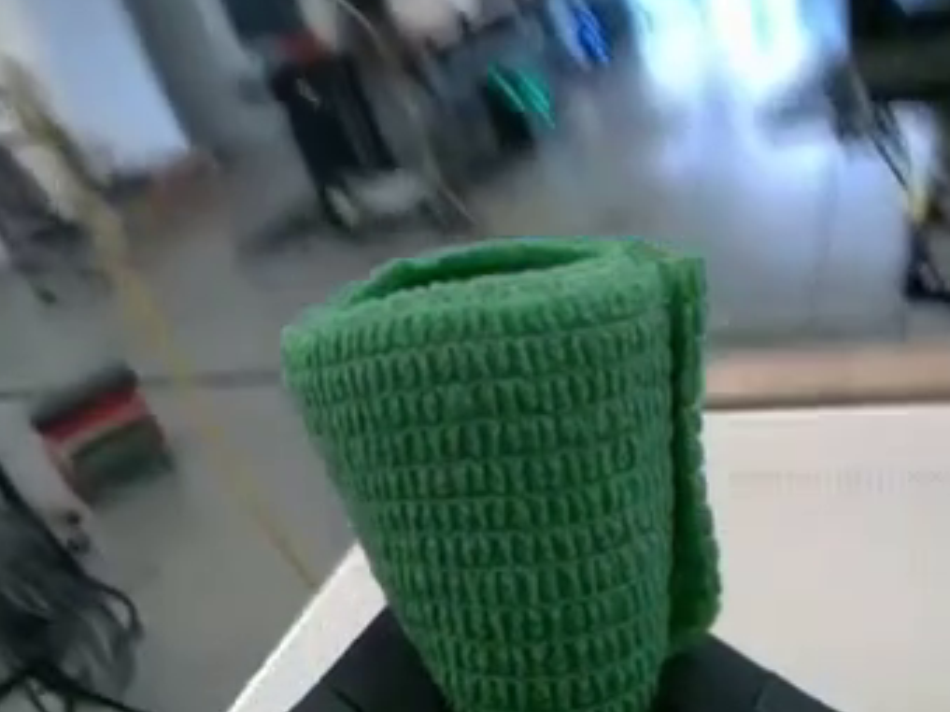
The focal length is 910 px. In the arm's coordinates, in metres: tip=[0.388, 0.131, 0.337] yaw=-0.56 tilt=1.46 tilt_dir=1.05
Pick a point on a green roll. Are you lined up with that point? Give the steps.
Green roll: pixel (519, 525)
Going straight down, the gripper lands at: (505, 593)
Error right in the image ≈ 0.007 m
Error up in the image ≈ -0.029 m, after correcting for the viewing angle (in raw pixels, the point is above the landing spot)
Image right, in the arm's axes = (cos(yaw), sin(yaw)) = (cos(-0.56), sin(-0.56)) = (0.847, -0.531)
Image up, in the arm's axes = (-sin(yaw), cos(yaw)) = (0.531, 0.847)
Move = error right × image right + error up × image up = 0.007 × (0.847, -0.531) + (-0.029) × (0.531, 0.847) = (-0.009, -0.028) m
Goal = tip + move = (0.388, 0.131) + (-0.009, -0.028) = (0.379, 0.103) m
Length of the move = √((-0.009)² + (-0.028)²) = 0.029 m
Lined up (within 0.02 m)? 0.029 ≥ 0.02, so no
